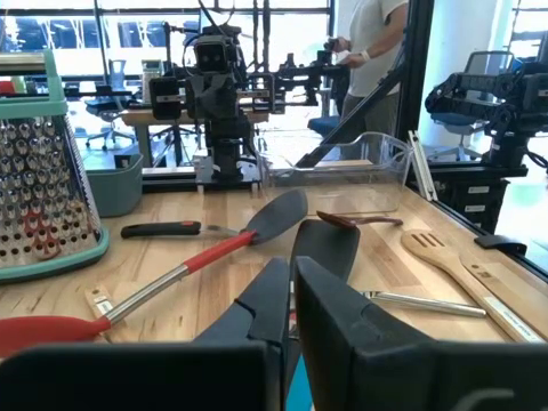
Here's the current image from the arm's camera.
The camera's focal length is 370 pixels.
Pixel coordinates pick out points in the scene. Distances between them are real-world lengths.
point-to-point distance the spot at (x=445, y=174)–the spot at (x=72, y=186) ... 27.7 inches
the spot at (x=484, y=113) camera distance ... 30.9 inches
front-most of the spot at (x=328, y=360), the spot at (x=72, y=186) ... the spot at (x=328, y=360)
